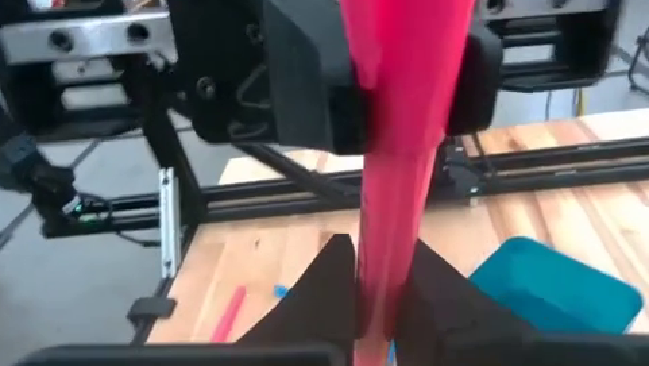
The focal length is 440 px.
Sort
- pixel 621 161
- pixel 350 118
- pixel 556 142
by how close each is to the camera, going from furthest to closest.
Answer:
1. pixel 556 142
2. pixel 621 161
3. pixel 350 118

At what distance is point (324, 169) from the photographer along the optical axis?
2.445 ft

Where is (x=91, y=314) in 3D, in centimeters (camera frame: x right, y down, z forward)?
(-94.0, 52.7, 175.9)

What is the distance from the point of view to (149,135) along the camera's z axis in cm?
60.3

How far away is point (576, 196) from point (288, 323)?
0.62m

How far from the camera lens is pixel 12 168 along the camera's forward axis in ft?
2.11

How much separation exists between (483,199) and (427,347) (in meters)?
0.58

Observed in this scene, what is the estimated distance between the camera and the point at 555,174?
605mm

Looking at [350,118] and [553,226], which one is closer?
[350,118]

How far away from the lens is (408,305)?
3.07 inches

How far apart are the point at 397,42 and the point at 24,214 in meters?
3.01

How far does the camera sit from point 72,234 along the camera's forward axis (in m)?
0.73

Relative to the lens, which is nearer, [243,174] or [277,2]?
[277,2]

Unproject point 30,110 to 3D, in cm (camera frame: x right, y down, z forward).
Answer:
(-8.0, -2.0, 11.8)

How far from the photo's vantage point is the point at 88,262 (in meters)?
2.03

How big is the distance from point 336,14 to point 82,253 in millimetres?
2368

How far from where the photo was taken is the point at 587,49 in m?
0.14

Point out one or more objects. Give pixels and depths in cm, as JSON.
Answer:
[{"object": "marker", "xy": [416, 66], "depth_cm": 5.3}]
